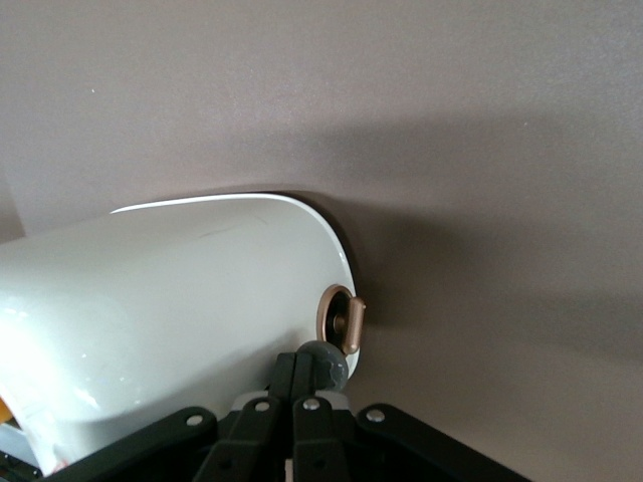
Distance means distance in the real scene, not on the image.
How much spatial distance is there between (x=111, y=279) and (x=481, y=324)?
181mm

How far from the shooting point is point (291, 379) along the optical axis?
5.17 inches

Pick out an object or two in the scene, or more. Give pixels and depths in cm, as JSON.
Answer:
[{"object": "copper-coloured knob", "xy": [347, 323], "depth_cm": 20.0}, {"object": "small grey round button", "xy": [329, 367], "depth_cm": 15.2}, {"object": "toaster", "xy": [172, 301], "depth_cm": 13.4}]

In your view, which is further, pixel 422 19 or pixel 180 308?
pixel 422 19

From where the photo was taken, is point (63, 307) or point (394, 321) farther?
point (394, 321)

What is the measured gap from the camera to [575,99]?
0.540 ft

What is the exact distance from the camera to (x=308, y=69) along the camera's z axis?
0.21 meters

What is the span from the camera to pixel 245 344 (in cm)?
14.5

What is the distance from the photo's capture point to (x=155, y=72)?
0.864 feet

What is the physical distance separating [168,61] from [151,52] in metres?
0.02

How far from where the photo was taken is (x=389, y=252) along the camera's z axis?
0.736 feet

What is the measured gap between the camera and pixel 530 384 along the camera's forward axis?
20.9cm

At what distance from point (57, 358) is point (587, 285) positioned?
8.46 inches

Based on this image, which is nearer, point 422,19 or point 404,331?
point 422,19

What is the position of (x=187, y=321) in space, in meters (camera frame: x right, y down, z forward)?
(-0.048, 0.028, 0.133)

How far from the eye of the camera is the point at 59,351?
0.11 meters

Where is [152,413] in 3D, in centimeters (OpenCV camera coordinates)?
(-5.3, 5.2, 11.7)

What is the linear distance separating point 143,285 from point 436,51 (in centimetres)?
16.5
